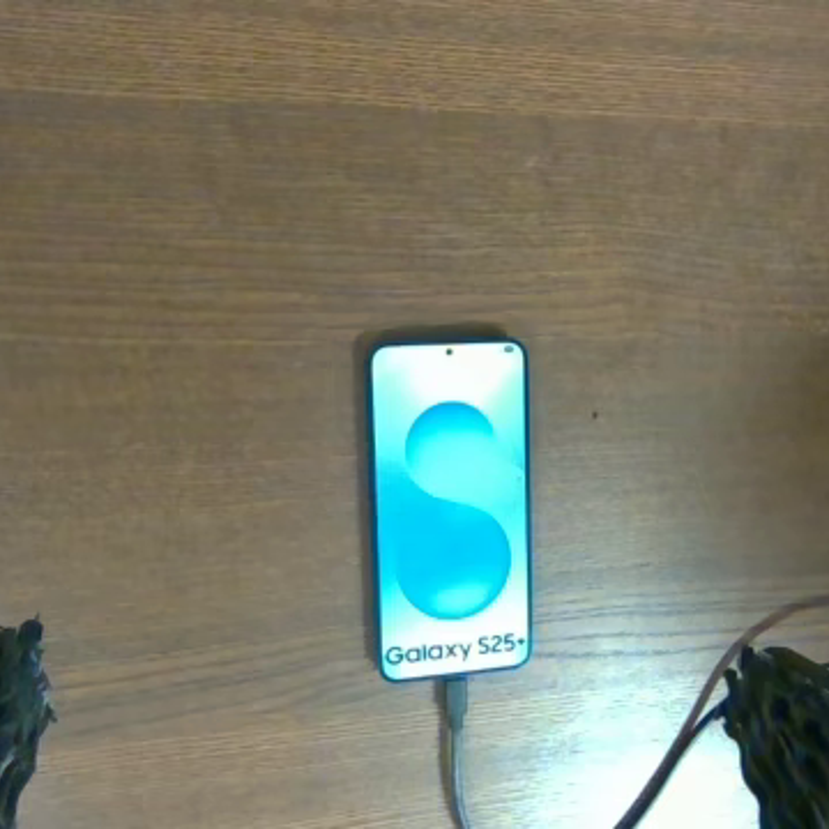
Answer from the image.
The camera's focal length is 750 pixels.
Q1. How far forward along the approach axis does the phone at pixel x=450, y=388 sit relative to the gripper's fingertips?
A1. 242 mm

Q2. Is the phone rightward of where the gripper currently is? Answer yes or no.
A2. Yes

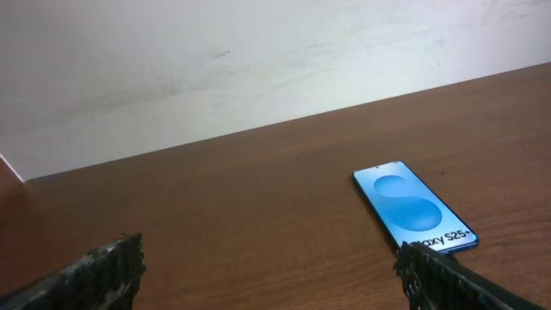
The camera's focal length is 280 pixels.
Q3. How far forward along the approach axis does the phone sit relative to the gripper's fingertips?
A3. 173 mm

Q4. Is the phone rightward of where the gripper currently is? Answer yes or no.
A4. Yes

